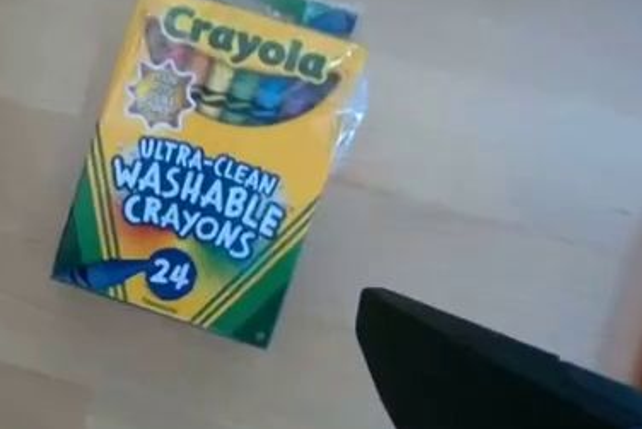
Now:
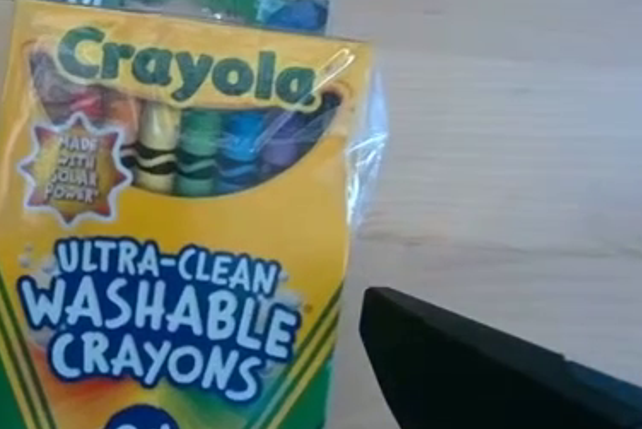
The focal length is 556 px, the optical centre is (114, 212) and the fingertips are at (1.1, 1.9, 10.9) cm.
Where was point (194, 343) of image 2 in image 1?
[215, 216]
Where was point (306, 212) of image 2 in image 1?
[302, 147]
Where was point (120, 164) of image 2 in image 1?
[189, 96]
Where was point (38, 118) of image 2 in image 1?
[144, 59]
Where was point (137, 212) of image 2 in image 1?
[194, 128]
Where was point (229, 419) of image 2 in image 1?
[228, 268]
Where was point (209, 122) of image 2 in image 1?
[251, 79]
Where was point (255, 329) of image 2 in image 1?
[255, 214]
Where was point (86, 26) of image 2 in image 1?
[184, 5]
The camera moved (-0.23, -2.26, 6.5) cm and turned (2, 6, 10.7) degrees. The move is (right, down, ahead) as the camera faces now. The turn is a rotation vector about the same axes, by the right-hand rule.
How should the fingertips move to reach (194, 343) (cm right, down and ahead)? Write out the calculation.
Same point in image 1: (215, 216)
Lens distortion: small
Corrected for the turn = (215, 216) rotated by (-2, -6, -10.7) degrees = (157, 222)
Parallax in y = 222 − 343 = -121 px
Pixels from centre = 222 − 212 = 10 px
Depth = (focal length × move down − pixels from centre × move ahead) / parallax = (556 × (-2.26) − 10 × 6.5) / (-121) = (-1256.56 − 65) / (-121) = -1321.56 / (-121) = 10.9 cm
Right of the camera = (x − centre x) × depth / focal length = (194 − 114) × 10.9 / 556 = 1.6 cm
Down from the camera = (y − centre y) × depth / focal length = (343 − 212) × 10.9 / 556 = 2.6 cm
Offset = (right, down, depth) − fingertips = (1.6, 2.6, 10.9) − (1.1, 1.9, 10.9) = (0.5, 0.7, 0.0) cm
Between the fingers? yes
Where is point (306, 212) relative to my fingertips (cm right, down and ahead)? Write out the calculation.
Same point in image 1: (302, 147)
Lens distortion: small
Corrected for the turn = (302, 147) rotated by (-2, -6, -10.7) degrees = (226, 141)
Parallax in x = 226 − 306 = -80 px
Pixels from centre = 226 − 114 = 112 px
Depth = (focal length × move right − pixels from centre × move ahead) / parallax = (556 × (-0.23) − 112 × 6.5) / (-80) = (-127.88 − 728) / (-80) = -855.88 / (-80) = 10.7 cm
Right of the camera = (x − centre x) × depth / focal length = (306 − 114) × 10.7 / 556 = 3.7 cm
Down from the camera = (y − centre y) × depth / focal length = (212 − 212) × 10.7 / 556 = 0.0 cm
Offset = (right, down, depth) − fingertips = (3.7, 0.0, 10.7) − (1.1, 1.9, 10.9) = (2.6, -1.9, -0.2) cm
Between the fingers? no
